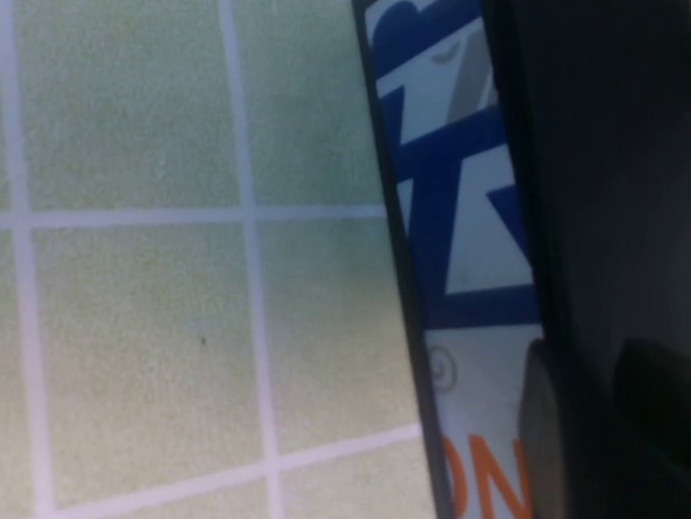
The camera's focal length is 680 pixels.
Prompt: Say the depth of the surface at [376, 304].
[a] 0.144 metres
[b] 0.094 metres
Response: [a]

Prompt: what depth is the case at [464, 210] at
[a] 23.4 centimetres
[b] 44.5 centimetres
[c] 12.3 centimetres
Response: [c]

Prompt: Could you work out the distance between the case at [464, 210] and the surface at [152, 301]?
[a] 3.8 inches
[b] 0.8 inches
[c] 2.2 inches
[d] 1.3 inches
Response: [c]

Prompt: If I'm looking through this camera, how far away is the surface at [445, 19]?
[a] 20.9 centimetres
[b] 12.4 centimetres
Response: [b]

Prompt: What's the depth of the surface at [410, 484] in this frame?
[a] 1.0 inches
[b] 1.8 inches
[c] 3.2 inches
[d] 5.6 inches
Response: [d]

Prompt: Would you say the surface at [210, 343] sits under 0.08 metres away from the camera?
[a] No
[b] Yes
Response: [a]

